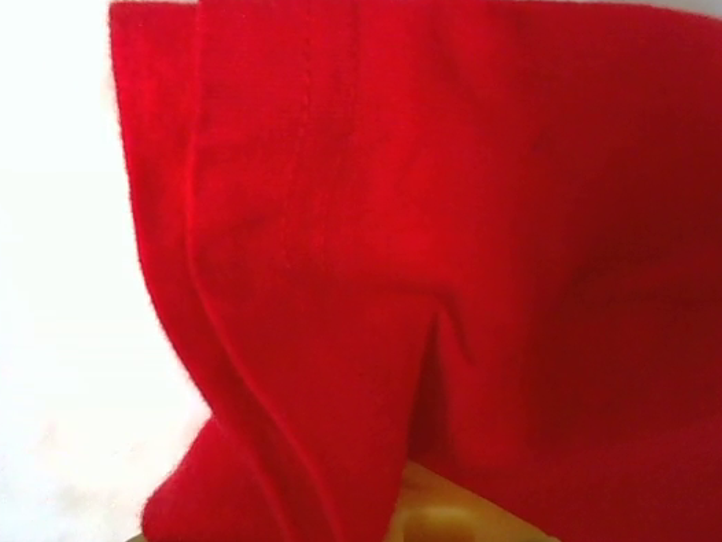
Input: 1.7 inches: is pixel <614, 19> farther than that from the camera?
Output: Yes
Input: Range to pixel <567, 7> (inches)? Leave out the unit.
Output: 3.2
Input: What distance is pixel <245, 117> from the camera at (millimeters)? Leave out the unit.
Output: 73
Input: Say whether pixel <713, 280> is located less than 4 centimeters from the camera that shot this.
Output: No
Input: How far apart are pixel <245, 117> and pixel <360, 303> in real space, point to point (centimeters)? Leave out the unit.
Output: 3.0
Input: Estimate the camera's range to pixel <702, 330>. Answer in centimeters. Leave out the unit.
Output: 9.2
